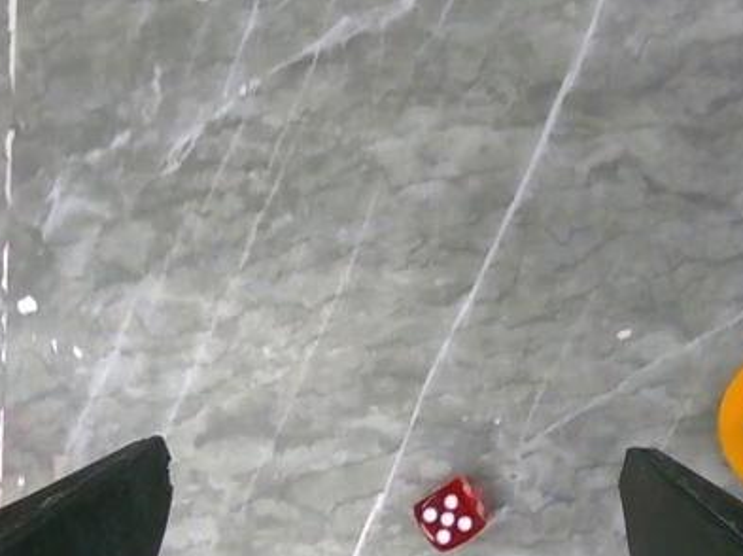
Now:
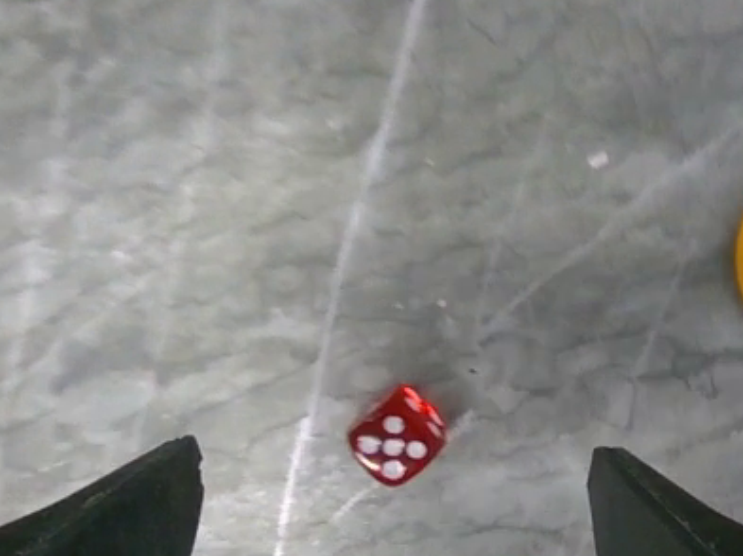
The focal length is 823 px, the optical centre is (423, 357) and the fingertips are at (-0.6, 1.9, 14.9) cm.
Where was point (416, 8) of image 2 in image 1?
[509, 213]
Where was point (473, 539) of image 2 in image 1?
out of view
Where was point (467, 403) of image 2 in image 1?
[505, 500]
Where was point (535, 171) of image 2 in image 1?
[578, 335]
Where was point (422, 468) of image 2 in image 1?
[465, 541]
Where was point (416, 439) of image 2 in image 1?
[465, 515]
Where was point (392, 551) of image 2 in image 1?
out of view
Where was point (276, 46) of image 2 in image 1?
[408, 224]
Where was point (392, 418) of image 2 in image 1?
[450, 496]
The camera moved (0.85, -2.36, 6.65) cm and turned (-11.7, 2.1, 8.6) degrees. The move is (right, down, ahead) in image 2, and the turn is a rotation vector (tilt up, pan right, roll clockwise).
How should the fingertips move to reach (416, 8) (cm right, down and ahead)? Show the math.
Match in image 1: (509, 213)
Lens distortion: small
Without the rotation = (509, 213) rotated by (11.7, -2.1, -8.6) degrees = (446, 22)
Parallax in x = 446 − 416 = 30 px
Pixels from centre = 446 − 423 = 23 px
Depth = (focal length × move right − pixels from centre × move ahead) ÷ parallax = (823 × 0.85 − 23 × 6.65) ÷ 30 = (699.55 − 152.95) ÷ 30 = 546.6 ÷ 30 = 18.2 cm
Right of the camera = (x − centre x) × depth ÷ focal length = (416 − 423) × 18.2 ÷ 823 = -0.2 cm
Down from the camera = (y − centre y) × depth ÷ focal length = (8 − 357) × 18.2 ÷ 823 = -7.7 cm
From the fingertips = (right, down, depth) − fingertips = (-0.2, -7.7, 18.2) − (-0.6, 1.9, 14.9) = (0.4, -9.6, 3.3) cm
Between the fingers? no
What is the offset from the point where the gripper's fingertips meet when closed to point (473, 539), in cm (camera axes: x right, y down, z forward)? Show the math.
Match in image 1: out of view, so can't triangulate
Estimated depth ≈ 20.9 cm
Right of the camera = (x − centre x) × depth ÷ focal length = (473 − 423) × 20.9 ÷ 823 = 1.3 cm
Down from the camera = (y − centre y) × depth ÷ focal length = (539 − 357) × 20.9 ÷ 823 = 4.6 cm
From the fingertips = (right, down, depth) − fingertips = (1.3, 4.6, 20.9) − (-0.6, 1.9, 14.9) = (1.9, 2.7, 6.0) cm
Between the fingers? no
